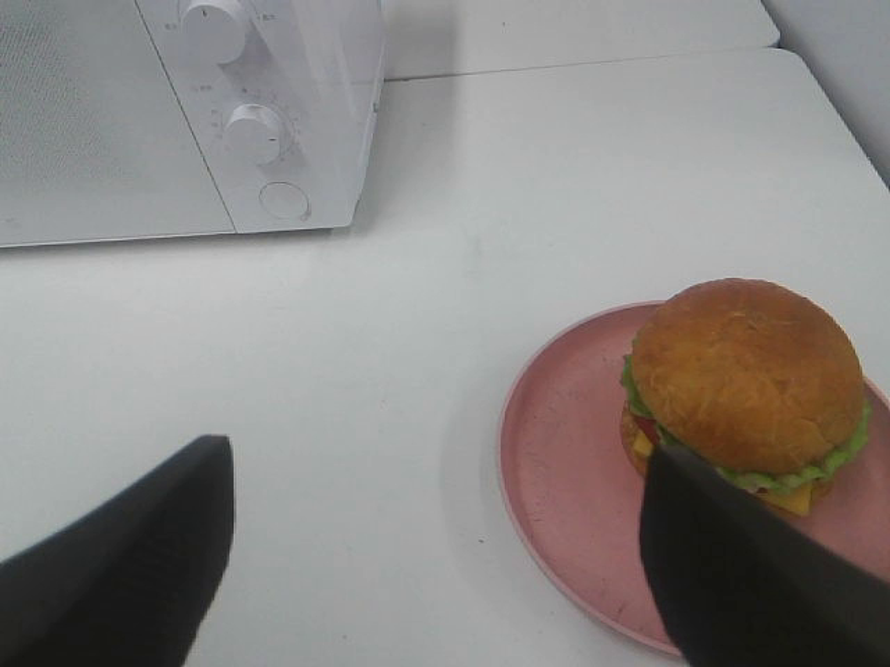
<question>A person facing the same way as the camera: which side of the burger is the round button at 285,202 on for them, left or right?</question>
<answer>Left</answer>
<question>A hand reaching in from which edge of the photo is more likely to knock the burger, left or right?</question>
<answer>Right</answer>
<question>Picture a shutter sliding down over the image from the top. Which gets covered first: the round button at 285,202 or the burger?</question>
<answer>The round button</answer>
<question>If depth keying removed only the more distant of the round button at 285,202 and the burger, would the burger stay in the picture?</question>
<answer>Yes</answer>
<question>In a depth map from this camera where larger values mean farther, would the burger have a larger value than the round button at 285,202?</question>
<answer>No</answer>
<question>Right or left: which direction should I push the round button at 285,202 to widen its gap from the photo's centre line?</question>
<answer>Left</answer>
